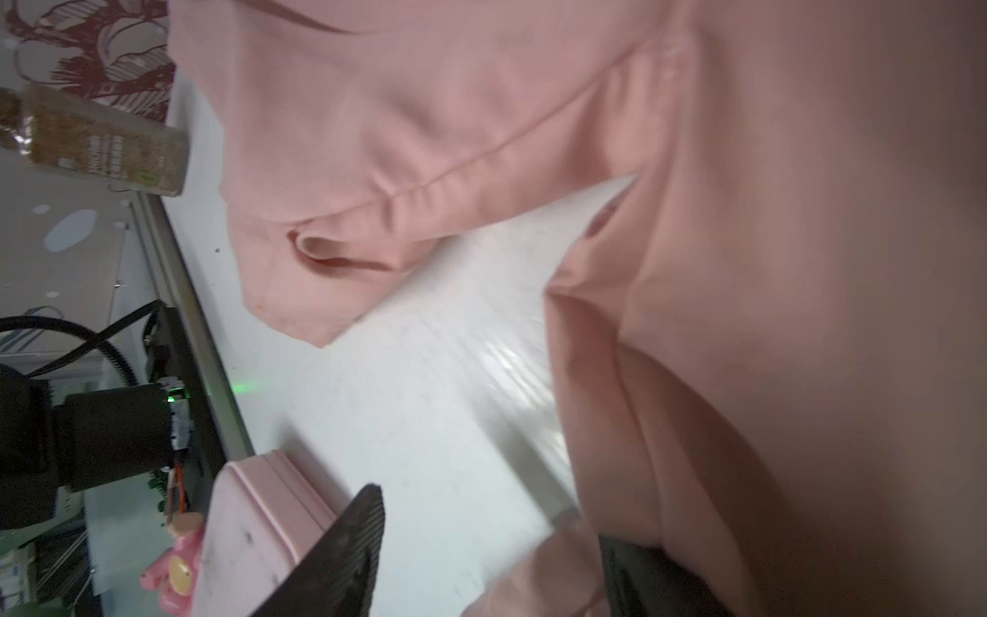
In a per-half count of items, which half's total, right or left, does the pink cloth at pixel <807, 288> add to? right
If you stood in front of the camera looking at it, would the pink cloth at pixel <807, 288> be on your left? yes
